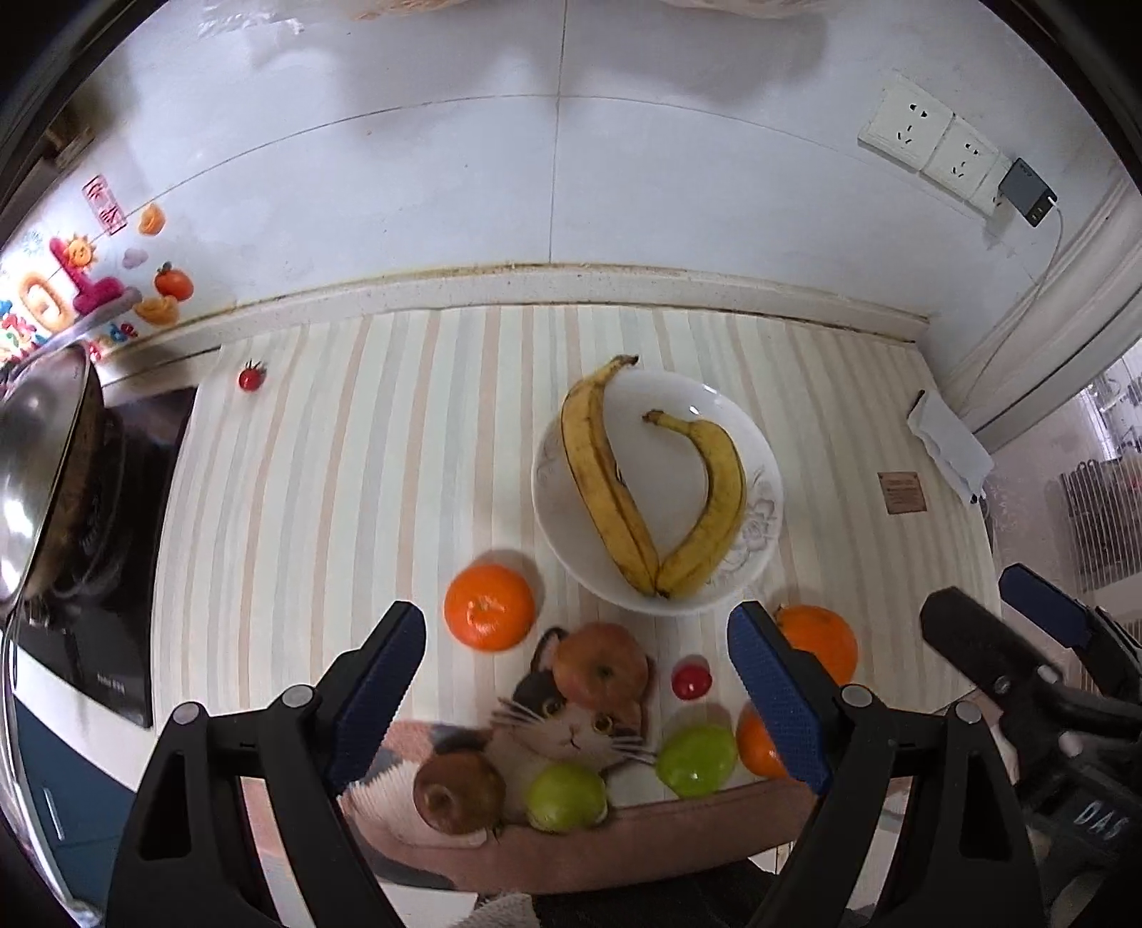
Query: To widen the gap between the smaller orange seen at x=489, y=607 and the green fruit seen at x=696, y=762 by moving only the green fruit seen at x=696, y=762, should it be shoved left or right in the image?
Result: right
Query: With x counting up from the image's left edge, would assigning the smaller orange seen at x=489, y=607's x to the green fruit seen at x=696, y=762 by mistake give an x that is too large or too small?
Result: too small
